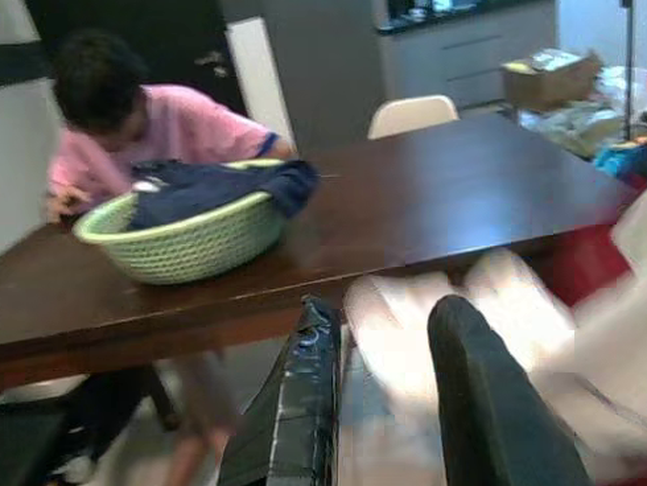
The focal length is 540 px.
In this picture, how far from the camera is the spot at pixel (485, 328)? Measure in m. No need to be exact. 0.09 m.
In this picture, how far from the camera is the spot at pixel (264, 462)? Measure in m. No need to be exact. 0.06 m.
In this picture, how far from the camera is the spot at pixel (482, 419)? Measure in m. No need to be exact. 0.07 m.
In this picture, how far from the camera is the spot at pixel (81, 56)? Measure in m. No need to be exact. 1.09 m.
